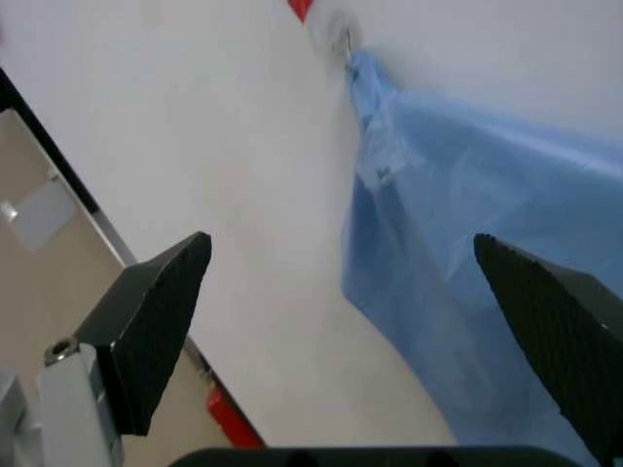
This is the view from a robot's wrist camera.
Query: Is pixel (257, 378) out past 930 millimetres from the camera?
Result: No
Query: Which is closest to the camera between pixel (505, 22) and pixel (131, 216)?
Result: Pixel (505, 22)
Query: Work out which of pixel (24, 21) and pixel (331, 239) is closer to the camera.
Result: Pixel (331, 239)
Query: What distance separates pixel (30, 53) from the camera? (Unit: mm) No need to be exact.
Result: About 642 millimetres
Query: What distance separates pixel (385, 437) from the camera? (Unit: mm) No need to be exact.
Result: About 548 millimetres
